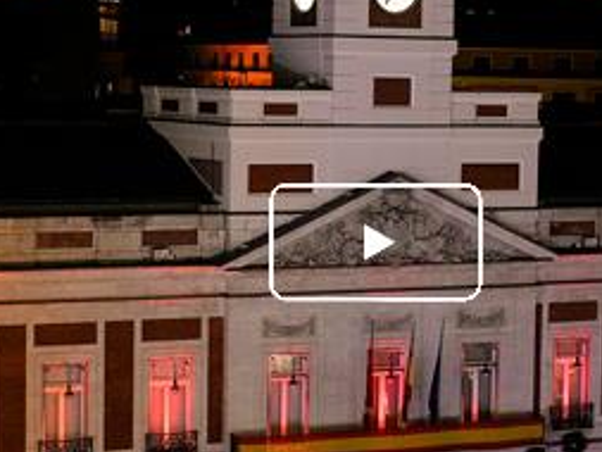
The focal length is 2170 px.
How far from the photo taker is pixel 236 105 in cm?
5255

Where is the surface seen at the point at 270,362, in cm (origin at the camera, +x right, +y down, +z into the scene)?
(-75, 334, 5295)

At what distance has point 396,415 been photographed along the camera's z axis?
54.1m

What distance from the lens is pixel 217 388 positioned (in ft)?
173

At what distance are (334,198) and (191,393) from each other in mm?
5933

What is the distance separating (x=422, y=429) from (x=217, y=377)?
17.4 ft

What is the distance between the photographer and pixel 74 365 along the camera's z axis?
51.0m

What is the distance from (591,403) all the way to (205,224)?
11617mm

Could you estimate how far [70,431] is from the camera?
2011 inches

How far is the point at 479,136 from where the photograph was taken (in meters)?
55.1

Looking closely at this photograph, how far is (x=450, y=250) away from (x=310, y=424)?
5.63 metres

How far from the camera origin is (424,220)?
177 ft

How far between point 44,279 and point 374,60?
1022 centimetres

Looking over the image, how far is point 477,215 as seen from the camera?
54212 mm

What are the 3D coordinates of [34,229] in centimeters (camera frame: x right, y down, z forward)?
(-612, 8, 5012)

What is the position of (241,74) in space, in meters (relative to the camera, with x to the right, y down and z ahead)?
(-1.99, -5.07, 73.03)

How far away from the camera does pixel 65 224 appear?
5044 cm

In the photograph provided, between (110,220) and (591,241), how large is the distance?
13158 millimetres
